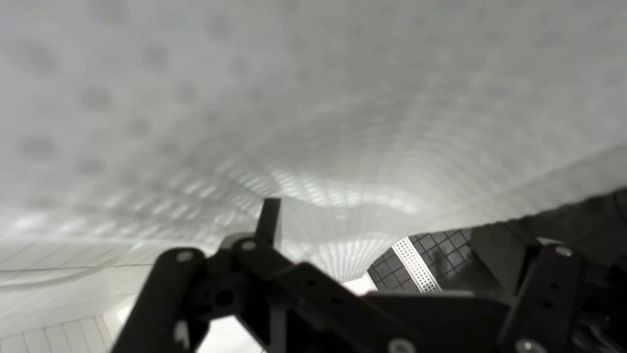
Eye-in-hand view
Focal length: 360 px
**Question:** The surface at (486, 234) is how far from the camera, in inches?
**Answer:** Looks like 6.0 inches.

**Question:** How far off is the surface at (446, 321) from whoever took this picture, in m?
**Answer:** Estimated at 0.087 metres.

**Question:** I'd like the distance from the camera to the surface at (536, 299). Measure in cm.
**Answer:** The surface at (536, 299) sits about 8.7 centimetres away.

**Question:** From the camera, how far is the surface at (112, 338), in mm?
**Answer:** It's 1477 millimetres away.

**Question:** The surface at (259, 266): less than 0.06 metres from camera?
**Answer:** No

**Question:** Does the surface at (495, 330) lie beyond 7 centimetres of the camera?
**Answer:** Yes

